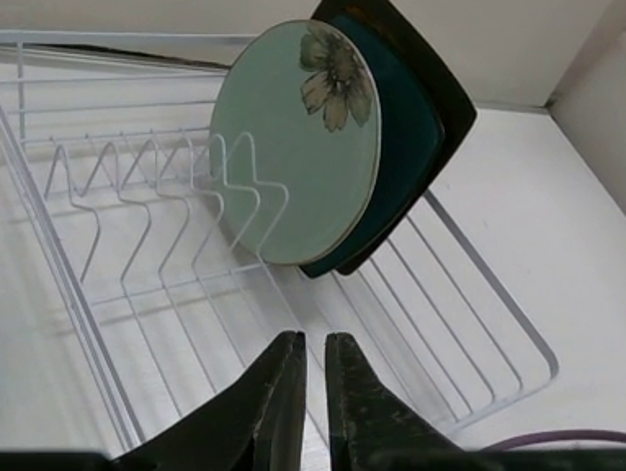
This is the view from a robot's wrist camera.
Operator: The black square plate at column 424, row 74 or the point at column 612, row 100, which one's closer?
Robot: The black square plate at column 424, row 74, by the look of it.
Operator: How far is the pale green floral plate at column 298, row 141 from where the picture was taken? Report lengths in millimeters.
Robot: Around 524 mm.
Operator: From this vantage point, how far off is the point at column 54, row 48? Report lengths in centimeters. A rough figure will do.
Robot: That's 66 cm.
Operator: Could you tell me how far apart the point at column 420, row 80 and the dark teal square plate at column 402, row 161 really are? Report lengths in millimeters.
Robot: My estimate is 61 mm.
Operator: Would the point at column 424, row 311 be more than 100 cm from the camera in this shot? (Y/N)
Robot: N
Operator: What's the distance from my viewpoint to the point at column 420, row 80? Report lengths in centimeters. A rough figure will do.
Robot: The point at column 420, row 80 sits about 49 cm away.
